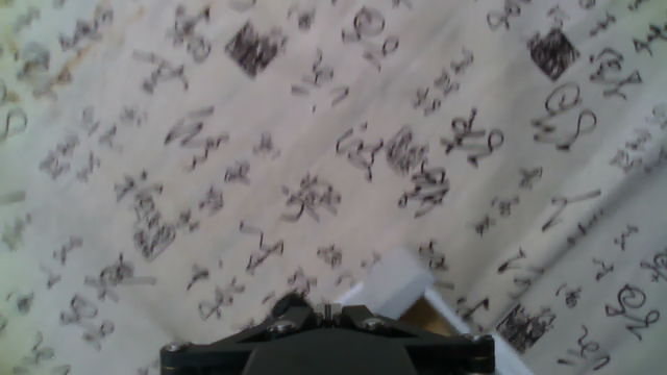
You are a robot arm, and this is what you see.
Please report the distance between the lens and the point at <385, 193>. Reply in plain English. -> The point at <385, 193> has a depth from the camera of 36.8 centimetres.
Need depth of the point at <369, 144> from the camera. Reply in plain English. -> The point at <369, 144> has a depth from the camera of 36.5 centimetres.
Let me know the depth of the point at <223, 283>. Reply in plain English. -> In this image, the depth of the point at <223, 283> is roughly 36.8 centimetres.
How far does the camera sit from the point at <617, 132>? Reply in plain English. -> The depth of the point at <617, 132> is 36.8 centimetres.
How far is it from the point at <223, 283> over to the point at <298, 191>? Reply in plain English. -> In the real scene, the point at <223, 283> and the point at <298, 191> are separated by 9.3 centimetres, point to point.
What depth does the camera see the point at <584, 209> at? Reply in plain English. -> The distance between the lens and the point at <584, 209> is 37.0 centimetres.
